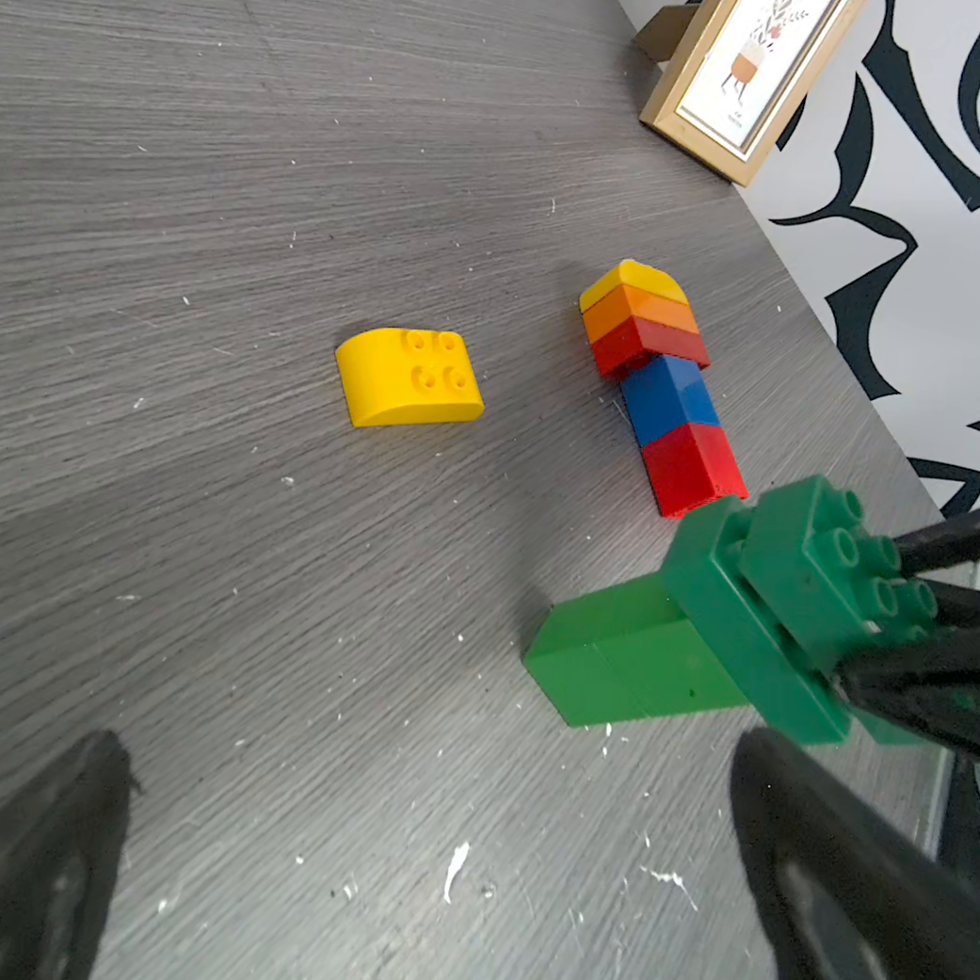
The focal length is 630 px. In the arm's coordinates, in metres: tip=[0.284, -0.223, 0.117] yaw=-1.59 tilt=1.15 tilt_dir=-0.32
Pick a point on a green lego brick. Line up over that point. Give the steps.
Green lego brick: pixel (820, 569)
Where the gripper would land: (211, 810)
Gap right in the image: about 0.108 m
Gap up in the image: about 0.045 m
Image right, in the arm's axes = (cos(yaw), sin(yaw)) = (cos(-1.59), sin(-1.59)) = (-0.019, -1.000)
Image up, in the arm's axes = (-sin(yaw), cos(yaw)) = (1.000, -0.019)
Move = gap right * image right + gap up * image up = 0.108 * (-0.019, -1.000) + 0.045 * (1.000, -0.019) = (0.043, -0.109) m
Target = tip + move = (0.284, -0.223) + (0.043, -0.109) = (0.327, -0.332) m
Length of the move = sqrt(0.043^2 + (-0.109)^2) = 0.117 m
Already lined up (within 0.02 m)? 0.117 >= 0.02, so no
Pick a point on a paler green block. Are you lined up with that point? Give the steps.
Paler green block: pixel (619, 659)
Where the gripper would land: (211, 810)
Gap right in the image: about 0.115 m
Gap up in the image: about 0.041 m
Image right, in the arm's axes = (cos(yaw), sin(yaw)) = (cos(-1.59), sin(-1.59)) = (-0.019, -1.000)
Image up, in the arm's axes = (-sin(yaw), cos(yaw)) = (1.000, -0.019)
Move = gap right * image right + gap up * image up = 0.115 * (-0.019, -1.000) + 0.041 * (1.000, -0.019) = (0.039, -0.116) m
Target = tip + move = (0.284, -0.223) + (0.039, -0.116) = (0.323, -0.339) m
Length of the move = sqrt(0.039^2 + (-0.116)^2) = 0.122 m
Lined up (within 0.02 m)? 0.122 >= 0.02, so no
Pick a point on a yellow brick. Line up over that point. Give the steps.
Yellow brick: pixel (406, 369)
Where the gripper would land: (211, 810)
Gap right in the image: about 0.044 m
Gap up in the image: about 0.138 m
Image right, in the arm's axes = (cos(yaw), sin(yaw)) = (cos(-1.59), sin(-1.59)) = (-0.019, -1.000)
Image up, in the arm's axes = (-sin(yaw), cos(yaw)) = (1.000, -0.019)
Move = gap right * image right + gap up * image up = 0.044 * (-0.019, -1.000) + 0.138 * (1.000, -0.019) = (0.137, -0.047) m
Target = tip + move = (0.284, -0.223) + (0.137, -0.047) = (0.421, -0.270) m
Length of the move = sqrt(0.137^2 + (-0.047)^2) = 0.145 m
Already lined up (within 0.02 m)? 0.145 >= 0.02, so no
